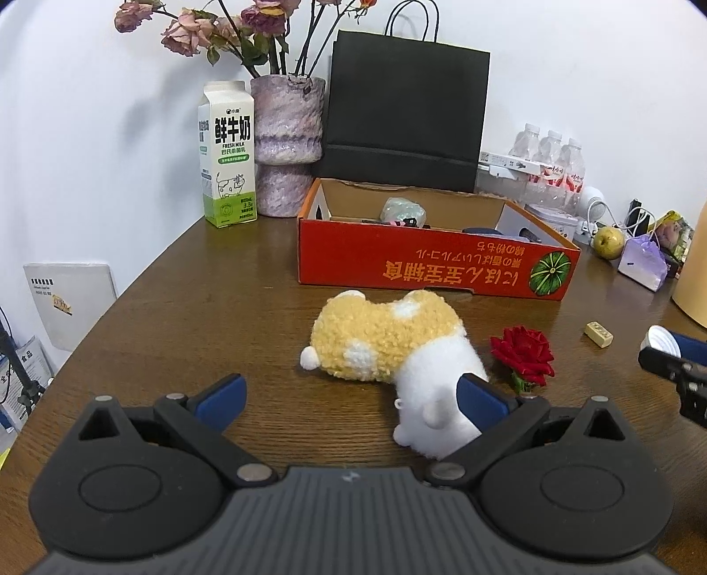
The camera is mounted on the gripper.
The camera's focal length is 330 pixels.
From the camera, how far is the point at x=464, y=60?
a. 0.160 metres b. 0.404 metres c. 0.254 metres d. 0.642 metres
b
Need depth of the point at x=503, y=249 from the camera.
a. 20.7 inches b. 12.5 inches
b
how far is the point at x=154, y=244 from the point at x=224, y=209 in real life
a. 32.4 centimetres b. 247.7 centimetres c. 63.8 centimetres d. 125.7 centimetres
a
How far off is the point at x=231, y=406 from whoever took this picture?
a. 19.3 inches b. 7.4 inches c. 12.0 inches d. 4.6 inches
d
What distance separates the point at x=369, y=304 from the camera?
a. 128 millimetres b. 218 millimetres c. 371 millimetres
b
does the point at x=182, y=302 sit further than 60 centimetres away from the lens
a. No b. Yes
a
